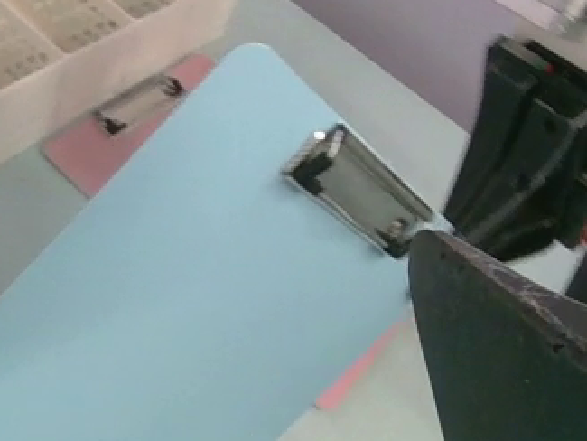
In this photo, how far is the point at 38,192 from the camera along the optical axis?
60.1 centimetres

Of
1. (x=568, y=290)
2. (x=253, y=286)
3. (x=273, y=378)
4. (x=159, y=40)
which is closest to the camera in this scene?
(x=253, y=286)

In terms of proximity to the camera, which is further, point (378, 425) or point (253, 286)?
point (378, 425)

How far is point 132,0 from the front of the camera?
775 mm

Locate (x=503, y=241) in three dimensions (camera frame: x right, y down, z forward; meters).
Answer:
(0.103, 0.009, 0.407)

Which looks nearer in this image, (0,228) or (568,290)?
(0,228)

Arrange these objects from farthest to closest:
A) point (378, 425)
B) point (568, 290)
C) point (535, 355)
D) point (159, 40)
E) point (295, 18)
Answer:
point (295, 18), point (568, 290), point (159, 40), point (378, 425), point (535, 355)

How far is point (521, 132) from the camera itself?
0.372m

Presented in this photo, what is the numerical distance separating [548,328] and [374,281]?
0.870 ft

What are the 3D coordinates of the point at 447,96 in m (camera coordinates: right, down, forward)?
(0.172, -0.143, 0.907)

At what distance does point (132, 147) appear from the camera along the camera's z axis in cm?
66.3

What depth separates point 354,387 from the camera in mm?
617

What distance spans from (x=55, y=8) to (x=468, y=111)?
0.471 metres

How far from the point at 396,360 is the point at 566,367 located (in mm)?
564

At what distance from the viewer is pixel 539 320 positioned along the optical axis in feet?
0.336

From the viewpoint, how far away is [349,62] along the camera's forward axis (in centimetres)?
85.8

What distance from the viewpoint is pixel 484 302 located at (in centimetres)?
11.8

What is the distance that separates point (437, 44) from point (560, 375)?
822 mm

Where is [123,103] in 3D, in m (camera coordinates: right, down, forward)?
(-0.155, -0.106, 0.686)

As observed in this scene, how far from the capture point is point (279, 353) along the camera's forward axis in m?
0.349

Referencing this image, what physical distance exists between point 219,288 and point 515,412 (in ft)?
0.682

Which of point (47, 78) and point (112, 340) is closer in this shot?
point (112, 340)

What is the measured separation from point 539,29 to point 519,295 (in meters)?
0.259
